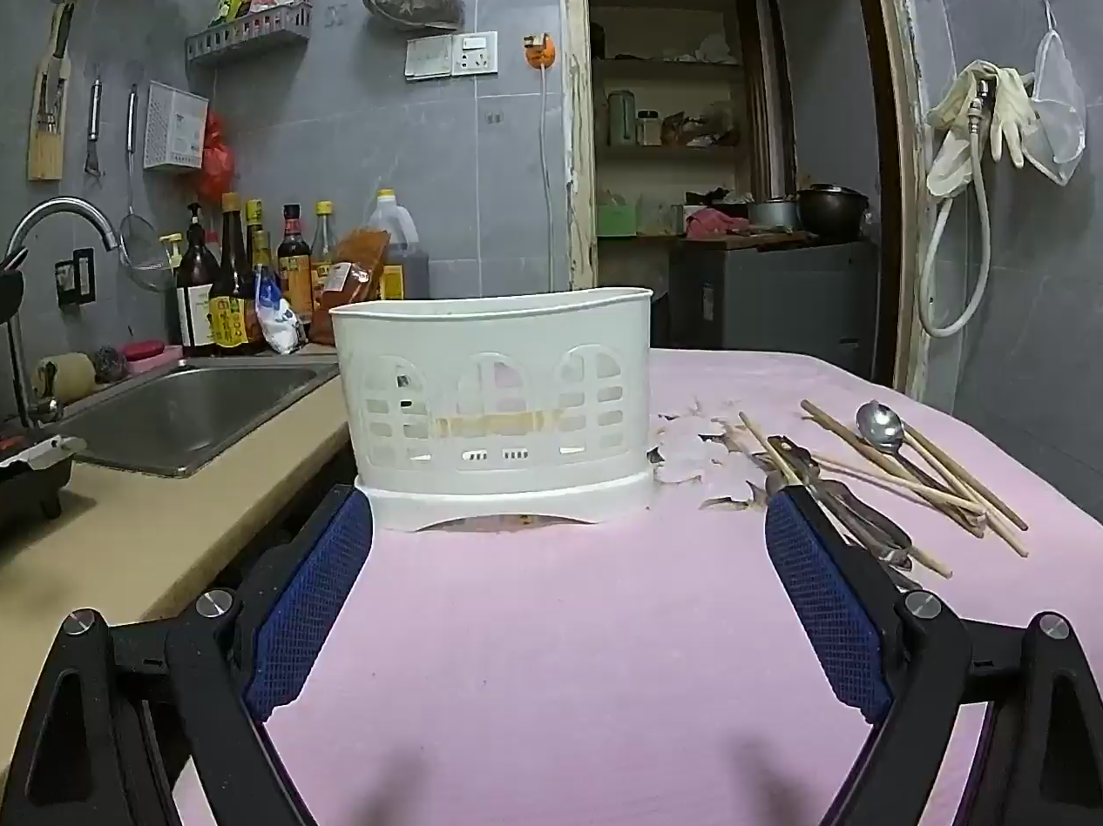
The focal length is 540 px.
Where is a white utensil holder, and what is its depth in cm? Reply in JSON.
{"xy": [496, 407], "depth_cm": 28.0}
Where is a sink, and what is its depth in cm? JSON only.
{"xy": [191, 407], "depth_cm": 68.9}
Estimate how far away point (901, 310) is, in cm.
98.5
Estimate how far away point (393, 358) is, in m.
0.28
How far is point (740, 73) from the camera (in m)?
2.01
